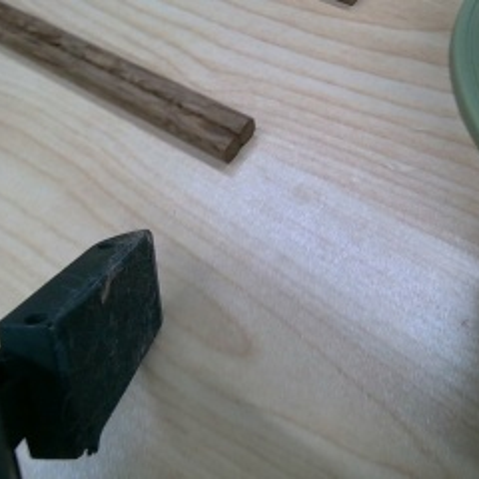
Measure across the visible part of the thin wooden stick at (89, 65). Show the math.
Physical span: about 1.3 cm
Opposite edges: (80, 84), (98, 48)
Span in pixels = sqrt((98 - 80)^2 + (84 - 48)^2) = 40 px
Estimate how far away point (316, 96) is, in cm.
13.1
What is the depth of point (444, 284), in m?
0.104
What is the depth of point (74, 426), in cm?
6.2
